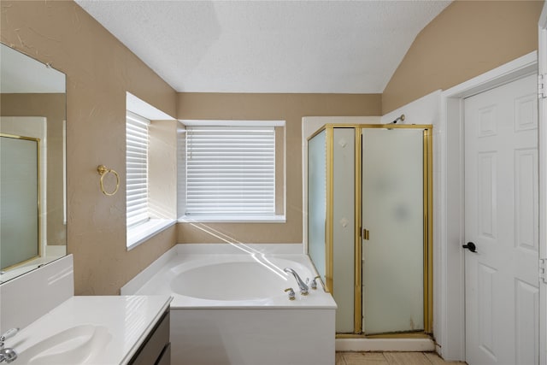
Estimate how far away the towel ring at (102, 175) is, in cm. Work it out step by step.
Edge pixels: (103, 165), (109, 196)
Actual size ≈ 18.9 cm
Size in pixels = √((109 − 103)² + (196 − 165)²) = 32 px
Focal length ≈ 250 px
Distance from the camera = focal length × actual size ÷ size in pixels = 250 × 18.9 ÷ 32 = 147.7 cm
